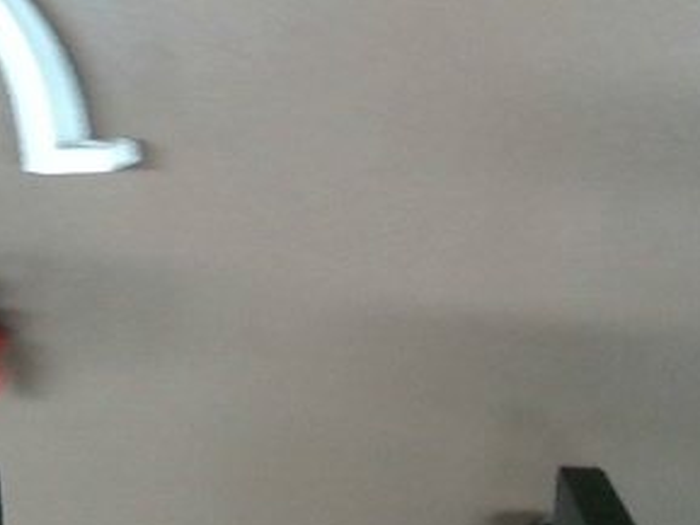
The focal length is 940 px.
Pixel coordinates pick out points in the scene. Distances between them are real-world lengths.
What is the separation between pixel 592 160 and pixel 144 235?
15.2 cm

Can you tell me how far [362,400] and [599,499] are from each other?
0.19 meters

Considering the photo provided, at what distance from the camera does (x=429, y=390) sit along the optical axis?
0.33 meters

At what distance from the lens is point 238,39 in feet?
0.99

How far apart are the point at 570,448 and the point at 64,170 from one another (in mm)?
193

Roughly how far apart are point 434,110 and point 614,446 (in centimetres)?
13.0

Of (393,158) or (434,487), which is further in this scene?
(434,487)

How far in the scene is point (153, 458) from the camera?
0.34 metres

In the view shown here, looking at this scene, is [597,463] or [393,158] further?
[597,463]

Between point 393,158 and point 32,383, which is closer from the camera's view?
point 393,158

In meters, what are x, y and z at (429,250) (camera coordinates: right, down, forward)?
(0.027, -0.005, 0.316)

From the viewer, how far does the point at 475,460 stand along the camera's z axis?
0.33 metres

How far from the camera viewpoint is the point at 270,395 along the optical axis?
33.2cm

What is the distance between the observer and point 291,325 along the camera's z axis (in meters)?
0.33

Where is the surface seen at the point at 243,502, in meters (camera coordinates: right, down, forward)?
(-0.038, 0.084, 0.341)

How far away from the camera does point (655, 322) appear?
31.7cm

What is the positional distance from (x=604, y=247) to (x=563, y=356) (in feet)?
0.13

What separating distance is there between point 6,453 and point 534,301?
195mm

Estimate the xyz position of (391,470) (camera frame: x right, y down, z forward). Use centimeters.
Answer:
(1.4, 7.2, 33.5)

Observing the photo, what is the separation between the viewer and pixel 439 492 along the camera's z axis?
1.103 feet

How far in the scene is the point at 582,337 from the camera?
12.60 inches
